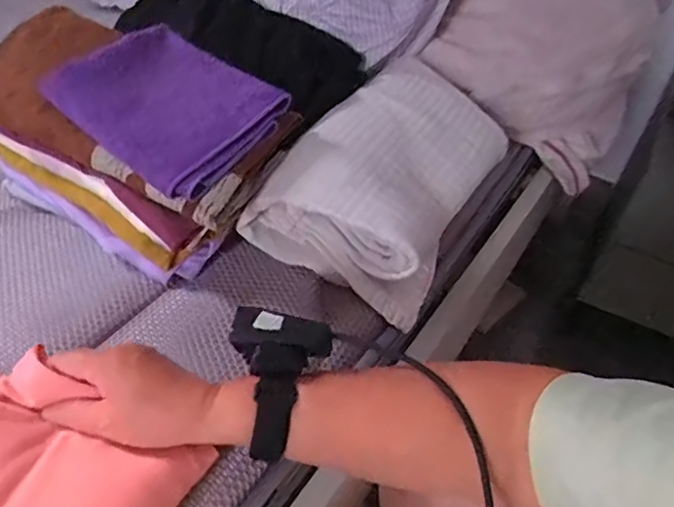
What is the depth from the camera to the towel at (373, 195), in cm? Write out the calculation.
Opposite edges: (435, 73), (320, 276)
True size parallel to the image plane ≈ 24.0 cm
Apparent size = √((435 − 320)² + (276 − 73)²) = 233 px
Focal length ≈ 560 px
Distance = focal length × true size / apparent size = 560 × 24.0 / 233 = 57.7 cm
